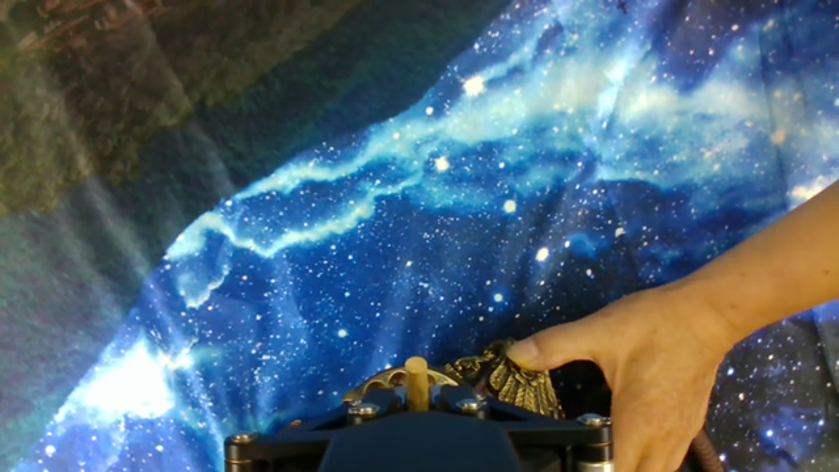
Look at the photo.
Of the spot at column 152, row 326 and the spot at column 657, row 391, the spot at column 657, row 391 is higher.
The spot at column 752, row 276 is 5 centimetres above the work surface.
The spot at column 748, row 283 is 5 centimetres above the work surface.
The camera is 35 centimetres above the work surface.
